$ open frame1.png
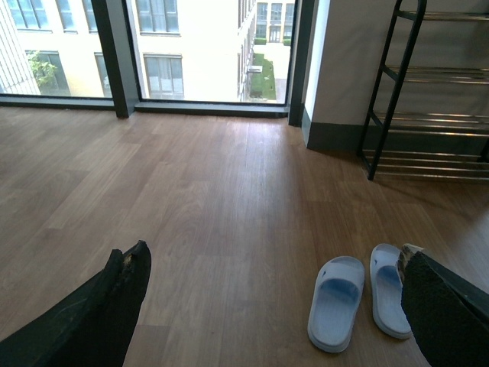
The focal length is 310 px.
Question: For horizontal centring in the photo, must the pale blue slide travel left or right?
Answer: left

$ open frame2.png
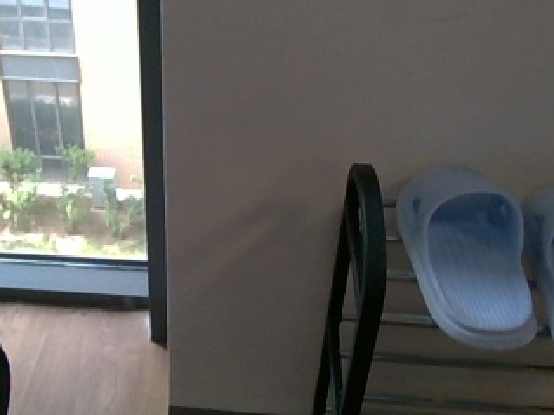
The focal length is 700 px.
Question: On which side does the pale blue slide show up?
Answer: right

